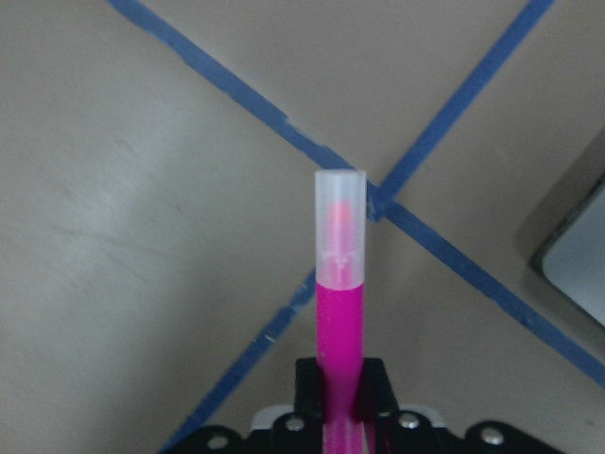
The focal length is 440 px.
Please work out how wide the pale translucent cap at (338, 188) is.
1.5cm
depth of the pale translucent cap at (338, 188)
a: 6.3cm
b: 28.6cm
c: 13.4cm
c
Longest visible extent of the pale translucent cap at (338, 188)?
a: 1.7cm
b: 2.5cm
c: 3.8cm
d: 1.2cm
c
